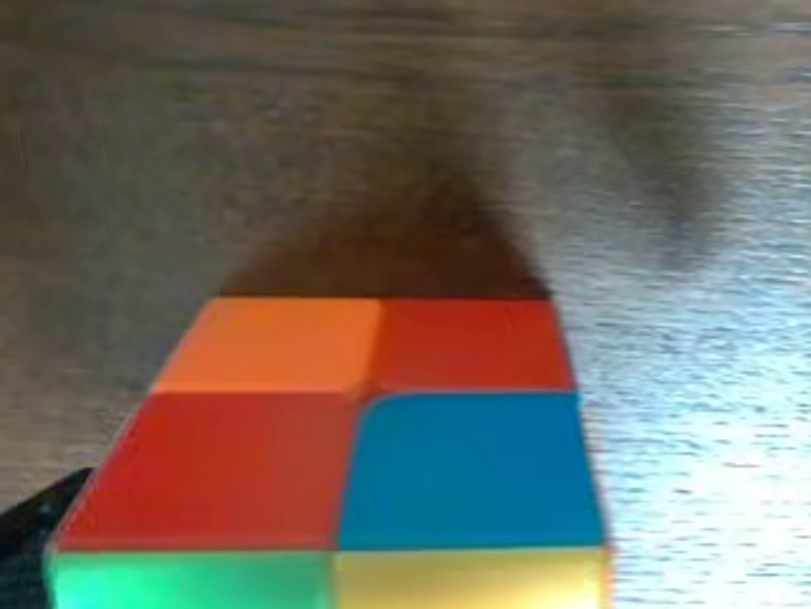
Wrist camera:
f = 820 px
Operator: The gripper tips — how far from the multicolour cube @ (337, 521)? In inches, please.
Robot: 1.1 inches
